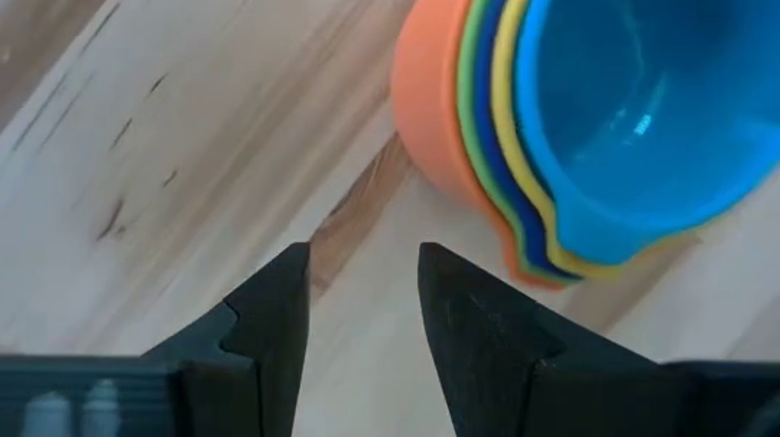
<question>Relative move from jaws to the blue cup located at <650, 62>?</question>
<answer>right 2.7 in, then up 1.8 in, then forward 0.8 in</answer>
